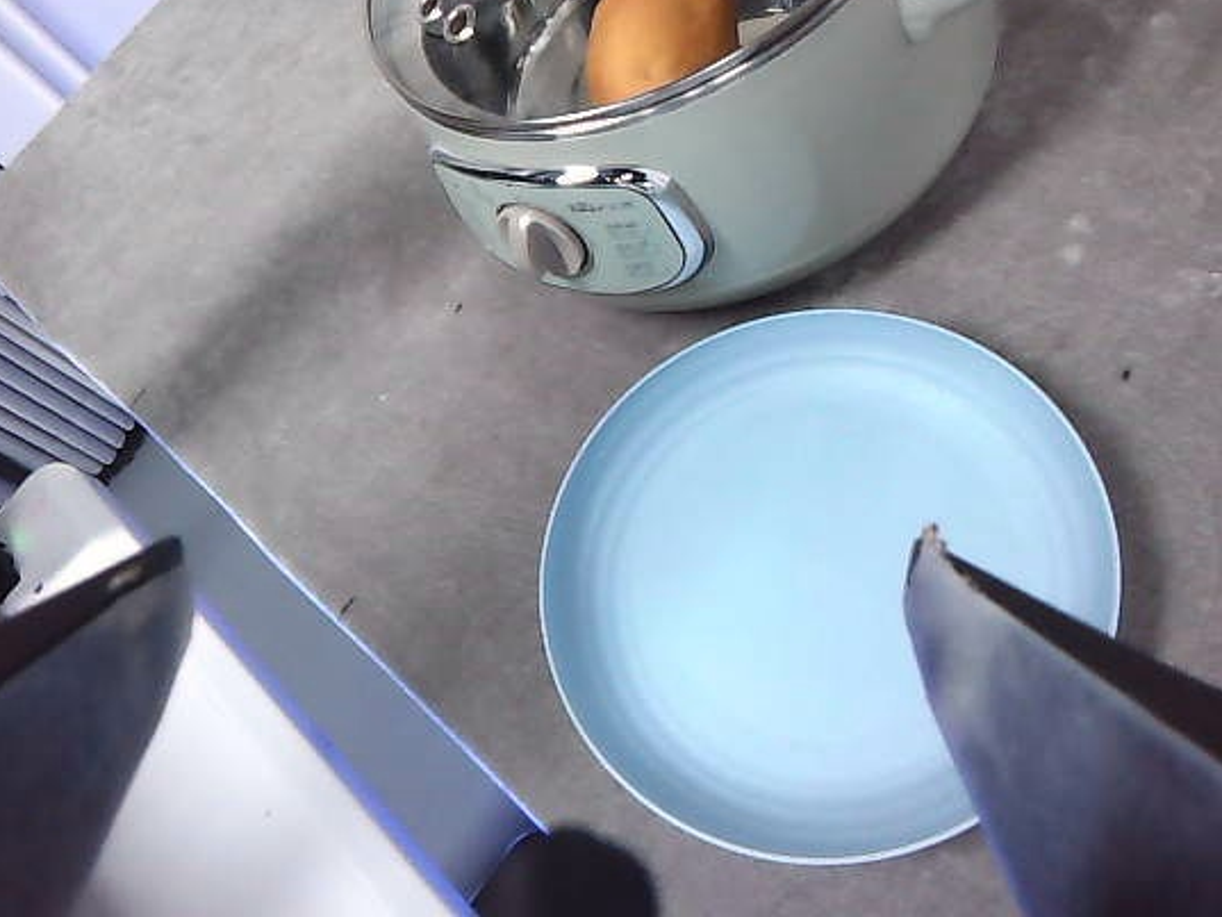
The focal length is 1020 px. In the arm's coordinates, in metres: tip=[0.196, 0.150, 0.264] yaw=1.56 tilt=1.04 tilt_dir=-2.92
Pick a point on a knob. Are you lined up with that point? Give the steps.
Knob: pixel (542, 244)
Going straight down, the gripper lands at: (844, 890)
Offset right in the image ≈ -0.067 m
Offset up in the image ≈ 0.217 m
Image right, in the arm's axes = (cos(yaw), sin(yaw)) = (cos(1.56), sin(1.56)) = (0.011, 1.000)
Image up, in the arm's axes = (-sin(yaw), cos(yaw)) = (-1.000, 0.011)
Move = offset right * image right + offset up * image up = -0.067 * (0.011, 1.000) + 0.217 * (-1.000, 0.011) = (-0.218, -0.065) m
Target = tip + move = (0.196, 0.150) + (-0.218, -0.065) = (-0.022, 0.085) m
Length of the move = sqrt((-0.218)^2 + (-0.065)^2) = 0.227 m
Lined up (within 0.02 m)? 0.227 >= 0.02, so no
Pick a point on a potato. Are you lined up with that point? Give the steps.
Potato: pixel (663, 23)
Going straight down, the gripper lands at: (844, 890)
Offset right in the image ≈ -0.006 m
Offset up in the image ≈ 0.296 m
Image right, in the arm's axes = (cos(yaw), sin(yaw)) = (cos(1.56), sin(1.56)) = (0.011, 1.000)
Image up, in the arm's axes = (-sin(yaw), cos(yaw)) = (-1.000, 0.011)
Move = offset right * image right + offset up * image up = -0.006 * (0.011, 1.000) + 0.296 * (-1.000, 0.011) = (-0.296, -0.003) m
Target = tip + move = (0.196, 0.150) + (-0.296, -0.003) = (-0.100, 0.147) m
Length of the move = sqrt((-0.296)^2 + (-0.003)^2) = 0.296 m
Lined up (within 0.02 m)? 0.296 >= 0.02, so no
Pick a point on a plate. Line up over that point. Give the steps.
Plate: pixel (740, 513)
Going straight down, the gripper lands at: (844, 890)
Offset right in the image ≈ -0.016 m
Offset up in the image ≈ 0.132 m
Image right, in the arm's axes = (cos(yaw), sin(yaw)) = (cos(1.56), sin(1.56)) = (0.011, 1.000)
Image up, in the arm's axes = (-sin(yaw), cos(yaw)) = (-1.000, 0.011)
Move = offset right * image right + offset up * image up = -0.016 * (0.011, 1.000) + 0.132 * (-1.000, 0.011) = (-0.132, -0.015) m
Target = tip + move = (0.196, 0.150) + (-0.132, -0.015) = (0.064, 0.135) m
Length of the move = sqrt((-0.132)^2 + (-0.015)^2) = 0.133 m
Already lined up (within 0.02 m)? 0.133 >= 0.02, so no
